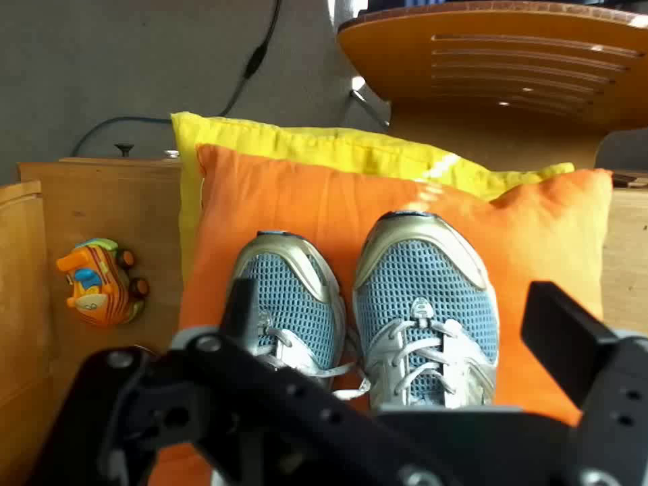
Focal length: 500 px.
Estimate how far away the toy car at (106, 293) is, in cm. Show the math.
True span ~ 11.6 cm
Edge pixels: (82, 243), (121, 323)
Apparent span = sqrt((121 - 82)**2 + (323 - 243)**2) = 89 px
Depth = focal length * true span / apparent span = 500 * 11.6 / 89 = 65.2 cm
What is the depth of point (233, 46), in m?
1.452
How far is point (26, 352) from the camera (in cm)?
68.2
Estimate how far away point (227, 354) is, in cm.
11.2
